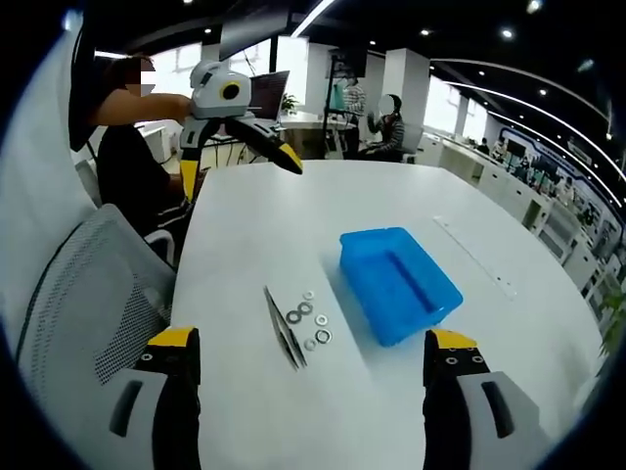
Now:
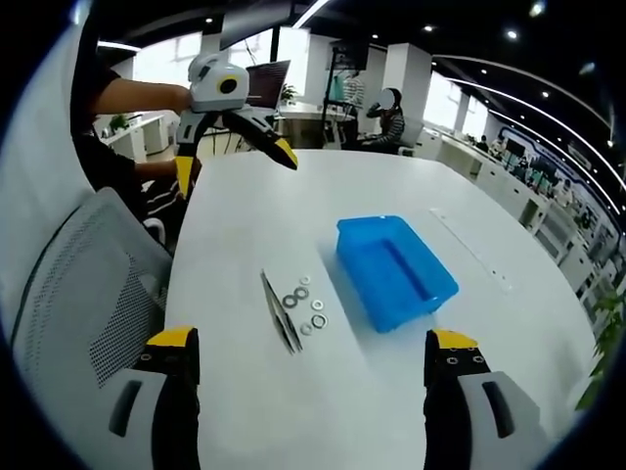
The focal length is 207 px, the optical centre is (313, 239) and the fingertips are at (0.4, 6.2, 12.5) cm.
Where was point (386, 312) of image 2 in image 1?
[391, 326]
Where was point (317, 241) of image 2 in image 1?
[320, 254]
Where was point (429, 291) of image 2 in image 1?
[433, 302]
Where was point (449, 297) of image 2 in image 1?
[453, 308]
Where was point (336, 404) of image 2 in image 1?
[340, 417]
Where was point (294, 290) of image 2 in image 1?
[298, 305]
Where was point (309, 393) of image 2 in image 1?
[313, 407]
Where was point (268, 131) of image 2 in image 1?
[271, 137]
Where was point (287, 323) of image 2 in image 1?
[291, 339]
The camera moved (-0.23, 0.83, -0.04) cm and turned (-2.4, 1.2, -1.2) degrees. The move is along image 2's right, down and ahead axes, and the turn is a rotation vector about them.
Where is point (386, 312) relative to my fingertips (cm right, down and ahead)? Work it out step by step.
Match in image 1: (391, 326)
Lens distortion: too large to triangulate
Depth ≈ 20.4 cm
Right of the camera ≈ 7.9 cm
Down from the camera ≈ 8.0 cm
Offset = (right, down, depth) - fingertips = (7.9, 8.0, 20.4) - (0.4, 6.2, 12.5) = (7.5, 1.8, 7.9) cm
Between the fingers? no
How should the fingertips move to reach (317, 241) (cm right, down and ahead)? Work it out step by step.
Match in image 1: (320, 254)
Lens distortion: small
Without the rotation = (320, 254) rotated by (2.4, -1.2, 1.2) degrees = (315, 245)
Parallax in y = 245 - 241 = 4 px, too small to triangulate
Depth ≈ 34.0 cm
Right of the camera = (x - centre x) × depth / focal length = (317 - 313) × 34.0 / 207 = 0.7 cm
Down from the camera = (y - centre y) × depth / focal length = (241 - 239) × 34.0 / 207 = 0.3 cm
Offset = (right, down, depth) - fingertips = (0.7, 0.3, 34.0) - (0.4, 6.2, 12.5) = (0.3, -5.9, 21.5) cm
Between the fingers? no
